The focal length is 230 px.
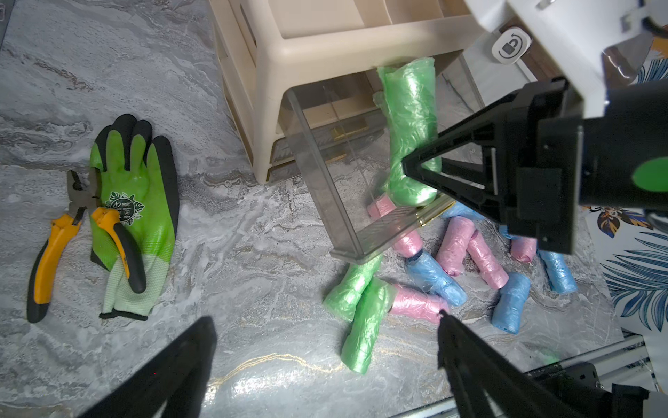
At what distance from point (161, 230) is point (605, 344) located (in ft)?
2.863

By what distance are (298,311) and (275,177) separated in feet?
0.616

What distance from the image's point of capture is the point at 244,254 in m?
0.334

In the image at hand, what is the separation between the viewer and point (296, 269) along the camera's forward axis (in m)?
0.351

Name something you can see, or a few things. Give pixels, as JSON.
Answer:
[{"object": "open drawer", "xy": [325, 173]}]

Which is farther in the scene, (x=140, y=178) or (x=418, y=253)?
(x=418, y=253)

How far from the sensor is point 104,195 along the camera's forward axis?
0.292 meters

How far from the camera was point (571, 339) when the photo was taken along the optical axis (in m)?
0.477

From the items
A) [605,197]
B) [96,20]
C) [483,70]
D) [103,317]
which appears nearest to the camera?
[605,197]

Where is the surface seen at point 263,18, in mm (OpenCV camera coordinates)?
(-37, -95, 132)

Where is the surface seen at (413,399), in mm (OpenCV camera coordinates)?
(130, 290, 358)

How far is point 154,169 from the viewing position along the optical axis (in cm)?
30.8

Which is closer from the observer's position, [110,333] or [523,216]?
[523,216]

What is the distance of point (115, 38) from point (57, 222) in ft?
0.866

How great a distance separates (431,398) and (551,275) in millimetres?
357

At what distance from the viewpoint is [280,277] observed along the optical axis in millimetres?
342

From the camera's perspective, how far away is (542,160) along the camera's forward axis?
12.6cm

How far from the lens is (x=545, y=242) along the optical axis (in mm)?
139
